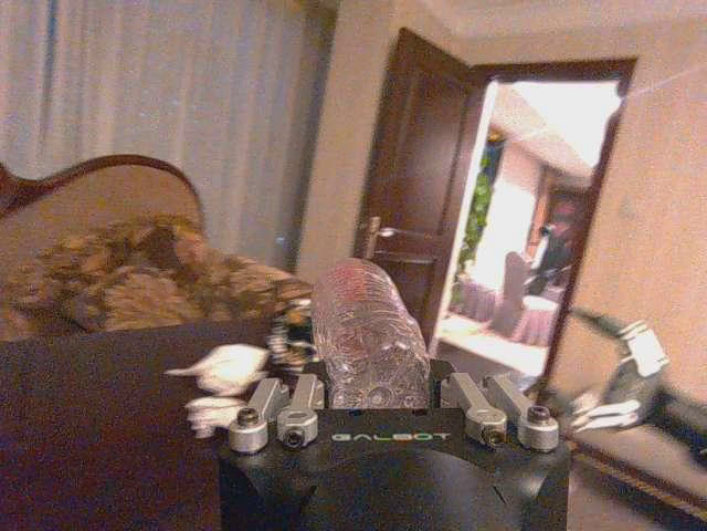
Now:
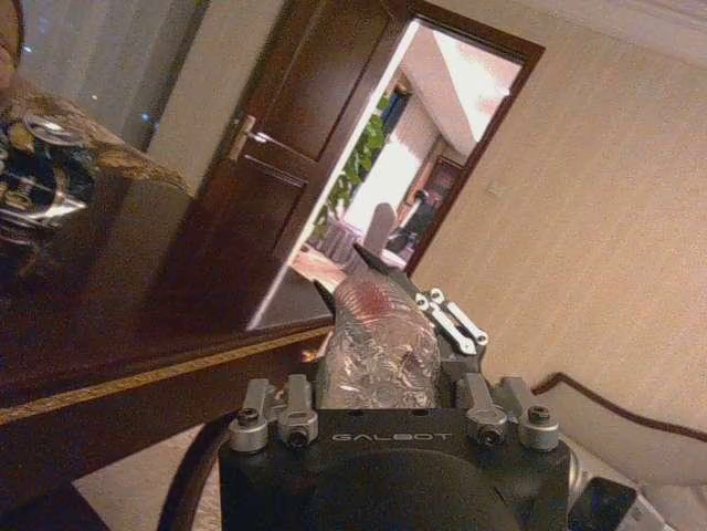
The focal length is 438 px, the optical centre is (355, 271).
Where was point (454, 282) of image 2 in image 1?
[618, 313]
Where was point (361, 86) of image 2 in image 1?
[462, 155]
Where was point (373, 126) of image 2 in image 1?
[480, 184]
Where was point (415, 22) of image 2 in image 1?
[493, 83]
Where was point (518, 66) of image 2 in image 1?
[613, 84]
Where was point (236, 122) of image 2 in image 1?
[363, 226]
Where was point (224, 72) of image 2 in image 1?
[342, 187]
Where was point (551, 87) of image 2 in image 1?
[658, 89]
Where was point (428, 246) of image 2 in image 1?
[576, 280]
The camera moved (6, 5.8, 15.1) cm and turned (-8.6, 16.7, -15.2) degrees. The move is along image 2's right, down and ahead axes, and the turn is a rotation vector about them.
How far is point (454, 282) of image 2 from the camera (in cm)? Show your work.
In image 1: (618, 313)
Lens distortion: small
Corrected for the turn = (618, 313) rotated by (8.6, -16.7, 15.2) degrees = (457, 290)
Parallax in y = 290 − 282 = 8 px, too small to triangulate
Estimated depth ≈ 258.1 cm
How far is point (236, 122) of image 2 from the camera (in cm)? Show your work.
In image 1: (363, 226)
Lens distortion: small
Corrected for the turn = (363, 226) rotated by (8.6, -16.7, 15.2) degrees = (254, 142)
Parallax in y = 142 − 122 = 20 px
Pixels from centre = 142 − 271 = -129 px
Depth = (focal length × move down − pixels from centre × move ahead) ÷ parallax = (438 × 5.8 − (-129) × 15.1) ÷ 20 = (2540.4 − (-1947.9)) ÷ 20 = 4488.3 ÷ 20 = 224.4 cm
